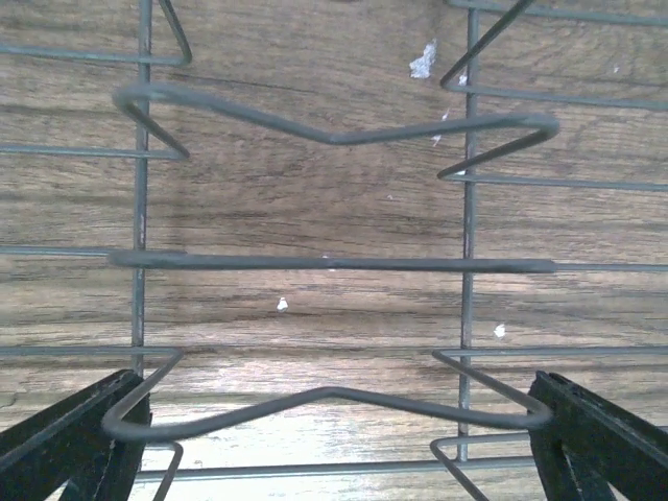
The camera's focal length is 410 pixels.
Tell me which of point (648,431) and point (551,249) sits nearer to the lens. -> point (648,431)
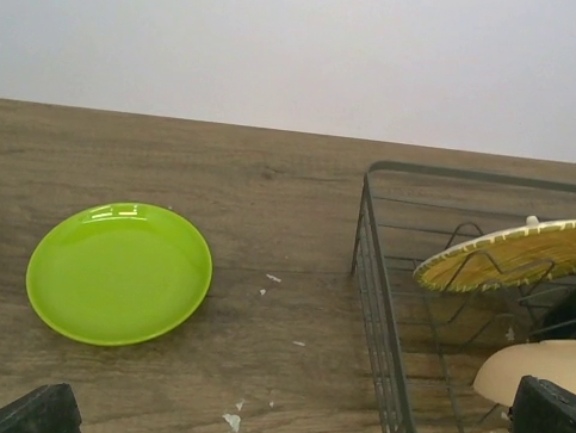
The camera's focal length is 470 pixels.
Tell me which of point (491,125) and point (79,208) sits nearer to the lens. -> point (79,208)
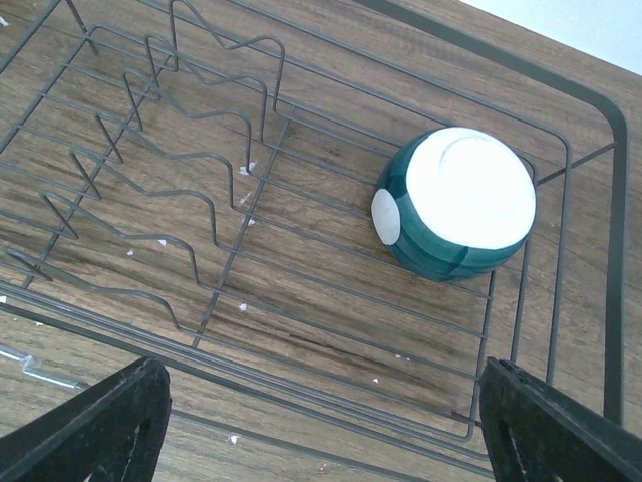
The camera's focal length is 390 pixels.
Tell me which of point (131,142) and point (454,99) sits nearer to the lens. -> point (131,142)
